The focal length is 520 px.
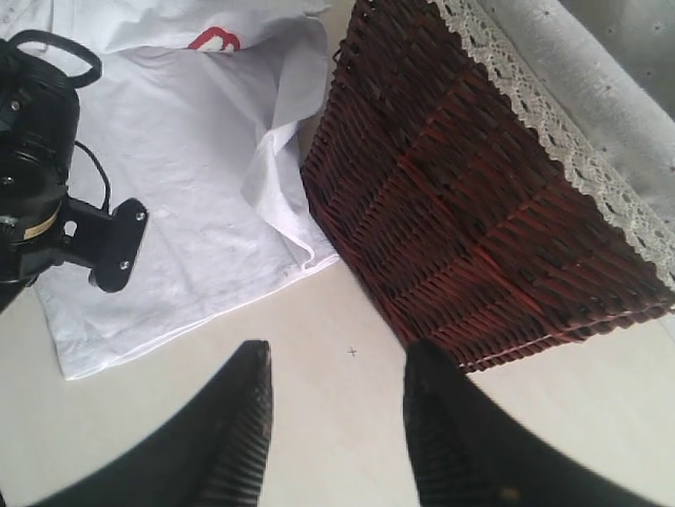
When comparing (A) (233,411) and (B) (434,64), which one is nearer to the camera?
(A) (233,411)

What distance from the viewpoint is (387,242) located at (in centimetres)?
48.3

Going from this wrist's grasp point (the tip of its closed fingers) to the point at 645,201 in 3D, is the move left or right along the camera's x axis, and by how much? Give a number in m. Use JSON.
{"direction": "right", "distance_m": 0.155}

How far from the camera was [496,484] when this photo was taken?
65mm

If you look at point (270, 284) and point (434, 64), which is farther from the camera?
point (270, 284)

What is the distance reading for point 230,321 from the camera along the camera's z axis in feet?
1.69

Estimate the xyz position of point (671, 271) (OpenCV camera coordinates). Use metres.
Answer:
(0.176, 0.021, 0.276)

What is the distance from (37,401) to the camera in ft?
1.46

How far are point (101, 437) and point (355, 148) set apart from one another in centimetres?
33.0

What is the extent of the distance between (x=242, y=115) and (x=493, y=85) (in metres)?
0.37

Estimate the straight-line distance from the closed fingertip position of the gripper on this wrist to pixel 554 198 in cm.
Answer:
23.7

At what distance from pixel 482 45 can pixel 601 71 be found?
7.1 centimetres

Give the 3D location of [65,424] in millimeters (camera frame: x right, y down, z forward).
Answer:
(-228, 161, 443)

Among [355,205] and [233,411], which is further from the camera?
[355,205]

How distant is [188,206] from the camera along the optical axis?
545mm

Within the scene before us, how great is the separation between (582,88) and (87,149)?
18.39 inches

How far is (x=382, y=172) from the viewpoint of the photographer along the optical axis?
0.43 m

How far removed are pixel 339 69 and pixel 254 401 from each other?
0.38m

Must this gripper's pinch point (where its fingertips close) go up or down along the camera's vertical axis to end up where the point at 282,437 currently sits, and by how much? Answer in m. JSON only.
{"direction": "down", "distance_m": 0.156}

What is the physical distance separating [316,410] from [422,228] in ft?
0.69

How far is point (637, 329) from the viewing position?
25.31 inches

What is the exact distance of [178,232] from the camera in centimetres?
53.1

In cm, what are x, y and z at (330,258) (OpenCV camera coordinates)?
(-0.6, 2.8, 57.2)

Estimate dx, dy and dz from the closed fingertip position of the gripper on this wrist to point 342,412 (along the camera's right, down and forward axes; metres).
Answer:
(0.005, 0.141, 0.389)

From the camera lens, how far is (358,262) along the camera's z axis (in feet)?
1.81

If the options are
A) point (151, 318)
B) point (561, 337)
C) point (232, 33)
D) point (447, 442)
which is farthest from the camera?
point (232, 33)

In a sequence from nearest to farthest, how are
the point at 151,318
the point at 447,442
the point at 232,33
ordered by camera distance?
the point at 447,442 < the point at 151,318 < the point at 232,33
